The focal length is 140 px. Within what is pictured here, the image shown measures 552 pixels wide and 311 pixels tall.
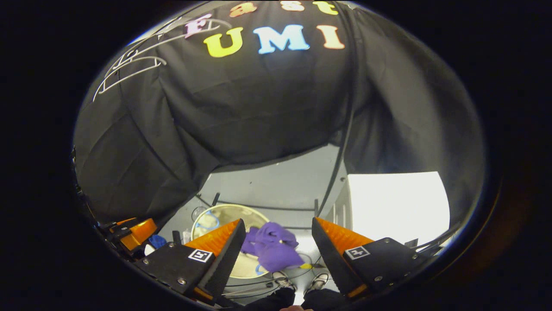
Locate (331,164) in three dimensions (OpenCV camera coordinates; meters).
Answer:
(0.468, 0.054, 1.120)

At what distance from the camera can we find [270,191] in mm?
1031

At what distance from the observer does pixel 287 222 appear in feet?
2.703

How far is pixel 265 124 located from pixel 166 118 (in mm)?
862

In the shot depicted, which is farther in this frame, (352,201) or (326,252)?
(352,201)

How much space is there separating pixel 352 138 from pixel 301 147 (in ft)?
1.573

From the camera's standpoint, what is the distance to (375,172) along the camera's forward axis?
0.844m

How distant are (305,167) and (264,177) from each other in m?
0.360

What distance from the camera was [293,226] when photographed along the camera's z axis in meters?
0.797

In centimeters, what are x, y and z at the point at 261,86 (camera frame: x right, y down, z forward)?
(-11.4, -58.0, 85.6)

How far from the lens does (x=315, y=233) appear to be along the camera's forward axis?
131 millimetres

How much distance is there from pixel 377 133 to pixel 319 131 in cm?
51.0

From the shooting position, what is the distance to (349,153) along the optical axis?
1.108 m

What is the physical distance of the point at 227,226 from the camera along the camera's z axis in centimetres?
12.2

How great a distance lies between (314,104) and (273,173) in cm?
72.1

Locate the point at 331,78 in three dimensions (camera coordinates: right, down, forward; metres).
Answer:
(0.407, -0.675, 0.814)

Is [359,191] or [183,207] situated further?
[183,207]

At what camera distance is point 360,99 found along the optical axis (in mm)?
862

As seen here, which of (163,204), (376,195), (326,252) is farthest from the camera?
(163,204)

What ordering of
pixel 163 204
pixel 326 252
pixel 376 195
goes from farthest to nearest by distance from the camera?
pixel 163 204 > pixel 376 195 > pixel 326 252

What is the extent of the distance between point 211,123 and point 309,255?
126.2 cm

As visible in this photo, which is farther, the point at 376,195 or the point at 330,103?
the point at 330,103

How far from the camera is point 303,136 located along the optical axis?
1.188 m
